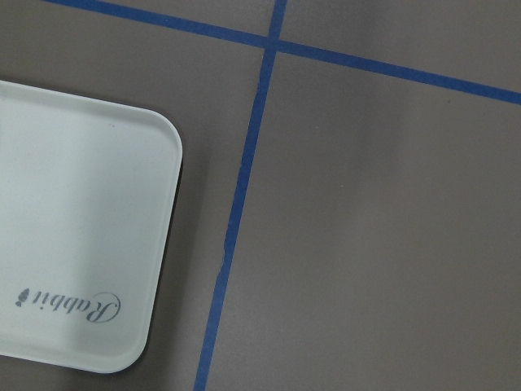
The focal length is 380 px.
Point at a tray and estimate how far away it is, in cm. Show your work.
Position in the image: (73, 212)
Opposite edges: (46, 362), (95, 100)
Size in pixels = √((95 - 46)² + (362 - 100)²) = 267 px
Actual size ≈ 22.7 cm
Depth = focal length × actual size / size in pixels = 380 × 22.7 / 267 = 32.3 cm
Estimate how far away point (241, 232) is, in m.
0.328
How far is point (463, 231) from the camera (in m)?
0.333
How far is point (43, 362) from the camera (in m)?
0.317
